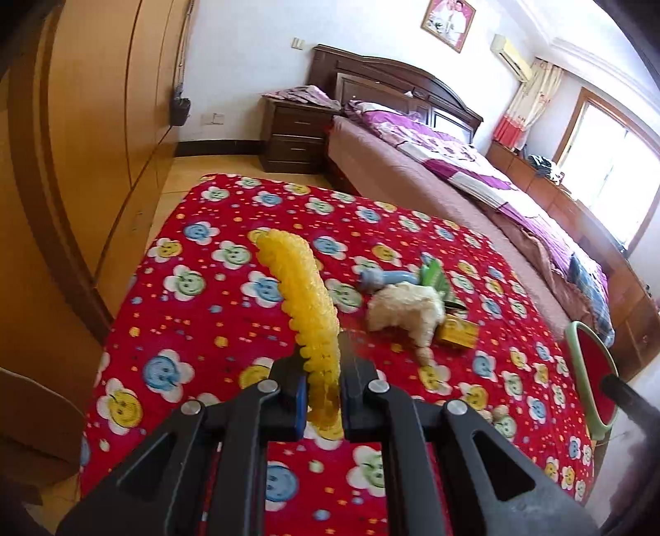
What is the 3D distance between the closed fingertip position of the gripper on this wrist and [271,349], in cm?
7.3

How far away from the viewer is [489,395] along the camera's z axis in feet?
0.634

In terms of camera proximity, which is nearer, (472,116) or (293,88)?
(293,88)

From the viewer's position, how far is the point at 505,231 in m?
0.820

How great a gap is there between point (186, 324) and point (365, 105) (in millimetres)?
1754

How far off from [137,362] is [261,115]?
76.53 inches

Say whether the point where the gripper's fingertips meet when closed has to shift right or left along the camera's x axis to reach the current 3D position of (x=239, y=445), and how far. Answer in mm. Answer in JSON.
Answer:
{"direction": "left", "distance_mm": 21}

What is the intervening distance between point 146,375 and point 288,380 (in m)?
0.136

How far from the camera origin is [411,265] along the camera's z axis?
12.18 inches

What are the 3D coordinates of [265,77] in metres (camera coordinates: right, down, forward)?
(-0.439, -1.391, 1.373)

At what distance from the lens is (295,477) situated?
0.121 metres

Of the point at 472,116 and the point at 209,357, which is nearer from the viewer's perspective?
the point at 209,357

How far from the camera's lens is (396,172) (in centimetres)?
106.7

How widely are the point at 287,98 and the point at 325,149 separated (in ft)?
1.494

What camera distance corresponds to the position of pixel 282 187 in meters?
0.363

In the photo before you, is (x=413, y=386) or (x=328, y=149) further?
(x=328, y=149)

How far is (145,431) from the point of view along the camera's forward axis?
11.0 centimetres

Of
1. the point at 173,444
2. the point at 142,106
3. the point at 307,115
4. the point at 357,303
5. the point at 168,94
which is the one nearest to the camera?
the point at 173,444

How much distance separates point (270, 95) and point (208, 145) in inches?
23.61

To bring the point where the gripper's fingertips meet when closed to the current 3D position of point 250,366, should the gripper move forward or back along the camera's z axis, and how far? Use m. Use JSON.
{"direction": "forward", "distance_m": 0.040}

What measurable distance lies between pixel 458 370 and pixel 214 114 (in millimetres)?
1986

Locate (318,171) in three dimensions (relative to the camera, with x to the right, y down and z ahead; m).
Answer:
(-0.061, -0.734, 1.740)

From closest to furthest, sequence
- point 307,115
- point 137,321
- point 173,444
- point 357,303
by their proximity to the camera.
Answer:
1. point 173,444
2. point 137,321
3. point 357,303
4. point 307,115

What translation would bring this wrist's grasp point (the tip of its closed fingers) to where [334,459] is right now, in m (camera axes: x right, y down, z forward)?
(0.005, 0.089, 0.005)

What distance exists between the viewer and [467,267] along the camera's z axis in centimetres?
34.8

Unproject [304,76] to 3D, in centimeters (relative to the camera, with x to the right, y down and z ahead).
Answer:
(-17.0, -145.7, 146.1)

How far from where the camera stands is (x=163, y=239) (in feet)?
0.758
